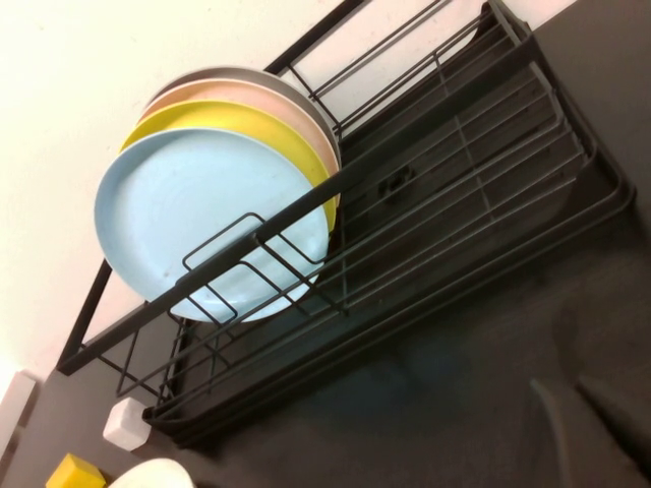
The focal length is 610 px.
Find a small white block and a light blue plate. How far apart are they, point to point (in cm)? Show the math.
Small white block: pixel (127, 431), depth: about 58.6 cm
Light blue plate: pixel (181, 183), depth: about 49.3 cm
Gap across the image: about 23.4 cm
Depth gap = 58.6 - 49.3 = 9.3 cm
Distance = sqrt(gap across the image^2 + depth gap^2) = sqrt(23.4^2 + 9.3^2) = 25.2 cm
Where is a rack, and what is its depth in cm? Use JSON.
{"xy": [475, 168], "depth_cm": 51.7}
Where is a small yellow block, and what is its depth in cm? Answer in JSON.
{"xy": [75, 473], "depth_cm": 58.5}
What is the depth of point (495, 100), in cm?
56.0
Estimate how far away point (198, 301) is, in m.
0.556
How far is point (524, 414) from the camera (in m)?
0.360
